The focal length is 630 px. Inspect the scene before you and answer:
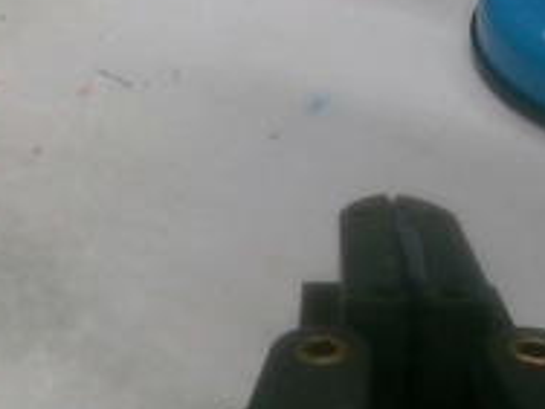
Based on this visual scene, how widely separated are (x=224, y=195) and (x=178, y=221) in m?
0.02

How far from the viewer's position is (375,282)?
0.08 metres

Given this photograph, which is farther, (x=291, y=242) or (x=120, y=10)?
(x=120, y=10)

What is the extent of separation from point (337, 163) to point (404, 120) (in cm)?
3.0

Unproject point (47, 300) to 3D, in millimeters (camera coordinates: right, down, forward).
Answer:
(-60, 26, 177)

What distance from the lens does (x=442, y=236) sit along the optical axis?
0.293ft

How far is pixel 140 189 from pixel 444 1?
15.2 cm

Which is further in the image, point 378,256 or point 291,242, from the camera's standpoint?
point 291,242

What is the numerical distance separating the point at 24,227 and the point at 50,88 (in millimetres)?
82

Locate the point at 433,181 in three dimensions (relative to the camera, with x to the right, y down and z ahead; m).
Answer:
(0.048, -0.007, 0.184)

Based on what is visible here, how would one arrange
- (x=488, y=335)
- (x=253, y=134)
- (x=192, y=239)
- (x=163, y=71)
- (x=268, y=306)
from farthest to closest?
1. (x=163, y=71)
2. (x=253, y=134)
3. (x=192, y=239)
4. (x=268, y=306)
5. (x=488, y=335)

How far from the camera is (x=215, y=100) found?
236 mm

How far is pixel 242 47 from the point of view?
0.26m

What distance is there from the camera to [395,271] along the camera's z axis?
0.08 metres

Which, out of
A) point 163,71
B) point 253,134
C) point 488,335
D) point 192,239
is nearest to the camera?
point 488,335

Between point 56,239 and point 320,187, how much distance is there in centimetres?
8.0

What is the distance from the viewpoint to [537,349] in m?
0.07

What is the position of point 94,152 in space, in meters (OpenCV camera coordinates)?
(-0.060, -0.018, 0.224)

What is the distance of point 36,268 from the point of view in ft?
0.61

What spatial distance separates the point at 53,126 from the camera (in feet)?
0.79

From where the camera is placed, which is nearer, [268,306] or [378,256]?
[378,256]

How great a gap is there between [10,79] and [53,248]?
0.365 feet

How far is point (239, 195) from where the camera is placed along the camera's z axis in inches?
7.68
